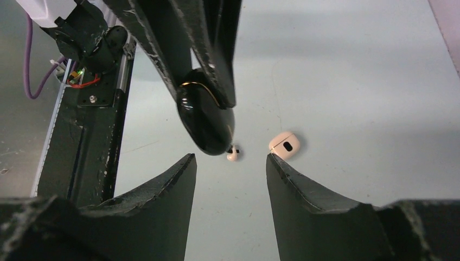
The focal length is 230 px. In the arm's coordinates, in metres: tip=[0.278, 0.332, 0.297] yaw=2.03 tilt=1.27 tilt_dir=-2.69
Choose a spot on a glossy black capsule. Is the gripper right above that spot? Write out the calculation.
Glossy black capsule: pixel (208, 120)
Where the gripper would land: (226, 201)
Error right in the image ≈ -0.013 m
Error up in the image ≈ 0.016 m
Image right, in the arm's axes = (cos(yaw), sin(yaw)) = (cos(2.03), sin(2.03)) = (-0.443, 0.896)
Image up, in the arm's axes = (-sin(yaw), cos(yaw)) = (-0.896, -0.443)
Move = error right * image right + error up * image up = -0.013 * (-0.443, 0.896) + 0.016 * (-0.896, -0.443) = (-0.009, -0.019) m
Goal = tip + move = (0.278, 0.332) + (-0.009, -0.019) = (0.269, 0.313) m
Distance to move = sqrt((-0.009)^2 + (-0.019)^2) = 0.021 m
Lined up (within 0.02 m)? 0.021 >= 0.02, so no
